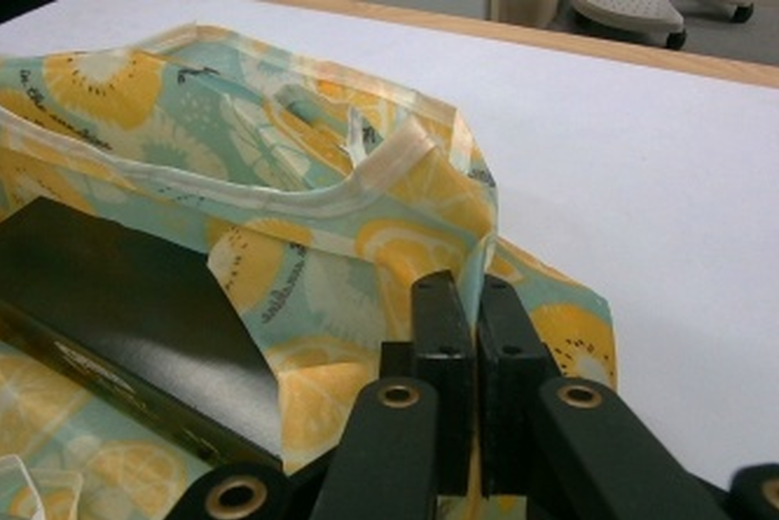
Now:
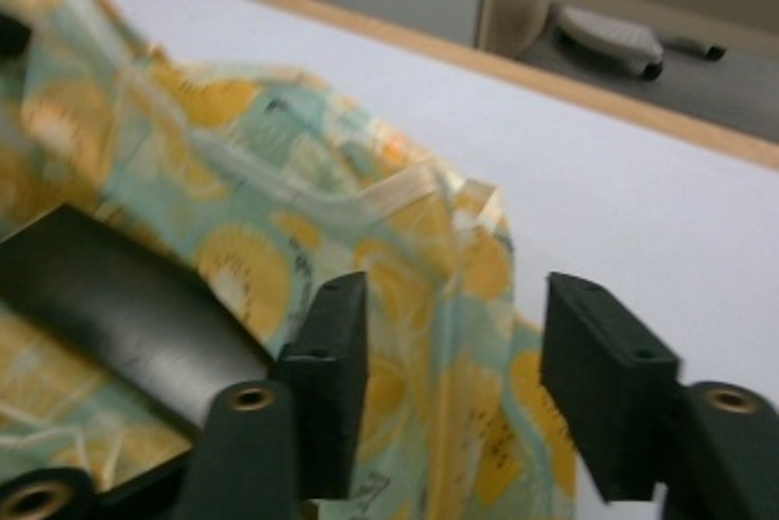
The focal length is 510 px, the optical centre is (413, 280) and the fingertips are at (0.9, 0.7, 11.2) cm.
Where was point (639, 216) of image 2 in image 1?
[673, 157]
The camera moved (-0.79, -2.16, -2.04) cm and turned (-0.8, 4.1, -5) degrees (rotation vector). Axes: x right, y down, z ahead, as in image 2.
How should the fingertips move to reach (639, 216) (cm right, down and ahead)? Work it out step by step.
Same point in image 1: (673, 157)
Lens distortion: small
Corrected for the turn = (673, 157) rotated by (0.8, -4.1, 5) degrees = (639, 175)
Disparity in y = 175 - 216 = -41 px
Pixels from centre = 175 - 280 = -105 px
Depth = (focal length * move down - pixels from centre * move ahead) / disparity = (510 * (-2.16) - (-105) * (-2.04)) / (-41) = (-1101.6 - 214.2) / (-41) = -1315.8 / (-41) = 32.1 cm
Right of the camera = (x - centre x) * depth / focal length = (639 - 413) * 32.1 / 510 = 14.2 cm
Down from the camera = (y - centre y) * depth / focal length = (216 - 280) * 32.1 / 510 = -4.0 cm
Offset = (right, down, depth) - fingertips = (14.2, -4.0, 32.1) - (0.9, 0.7, 11.2) = (13.3, -4.7, 20.9) cm
Between the fingers? no
